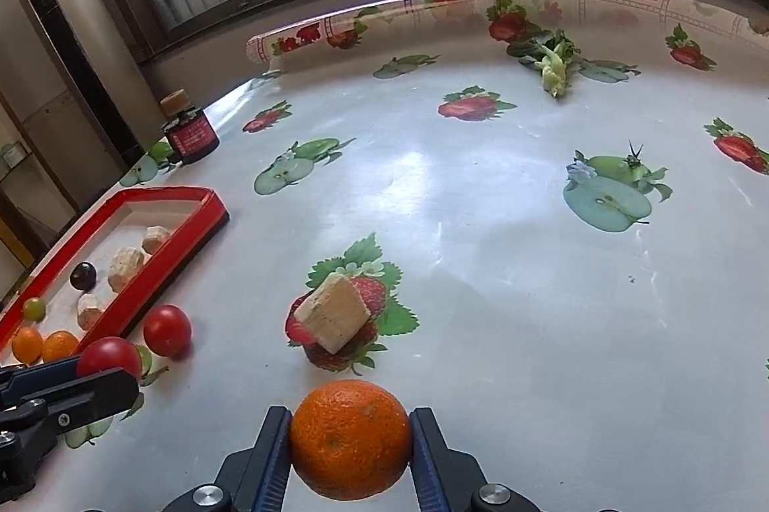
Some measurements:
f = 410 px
**Question:** Measured from the camera's view, what's the offset of the pale cut block near [335, 310] from the red-rimmed tray near [158, 209] in left/right, up/down and forward/back? Measure in cm. Use signs: + is right and up and forward.
**Answer:** [19.2, -10.8, -19.3]

**Question:** If you use the red-rimmed tray near [158, 209] as a reference, is the orange near [349, 432] on the left or the right in the photo?
**Answer:** right

**Question:** If the red tomato near [166, 328] were picked up and set down at the orange near [349, 432], which way would it have moved across the image: left or right?
**Answer:** right

